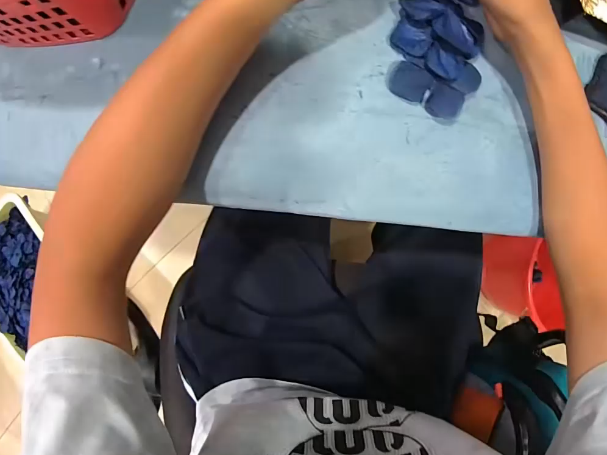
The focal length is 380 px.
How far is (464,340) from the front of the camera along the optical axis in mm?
420

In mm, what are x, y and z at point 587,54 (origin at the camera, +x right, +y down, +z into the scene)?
(256, -164, 244)

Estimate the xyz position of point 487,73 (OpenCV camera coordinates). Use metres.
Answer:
(0.134, -0.116, 0.238)

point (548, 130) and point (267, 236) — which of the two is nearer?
point (548, 130)

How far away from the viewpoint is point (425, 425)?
0.798 ft

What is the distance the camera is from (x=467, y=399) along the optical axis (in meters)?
0.39

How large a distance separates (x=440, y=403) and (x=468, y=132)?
31.7 cm

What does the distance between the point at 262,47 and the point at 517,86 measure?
0.19 metres

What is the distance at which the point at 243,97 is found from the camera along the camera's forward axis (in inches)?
8.60

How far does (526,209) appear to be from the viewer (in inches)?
9.76

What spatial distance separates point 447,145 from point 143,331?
0.44m

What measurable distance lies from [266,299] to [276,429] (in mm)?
145

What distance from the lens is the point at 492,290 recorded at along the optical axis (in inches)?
39.72

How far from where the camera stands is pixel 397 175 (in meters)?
0.24

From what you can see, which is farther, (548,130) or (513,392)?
(513,392)

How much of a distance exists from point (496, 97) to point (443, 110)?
0.06 m

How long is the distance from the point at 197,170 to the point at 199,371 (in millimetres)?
272

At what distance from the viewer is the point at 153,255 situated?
94.9 centimetres

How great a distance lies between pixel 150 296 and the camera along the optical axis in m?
0.93

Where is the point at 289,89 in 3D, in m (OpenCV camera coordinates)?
(-0.010, -0.086, 0.223)
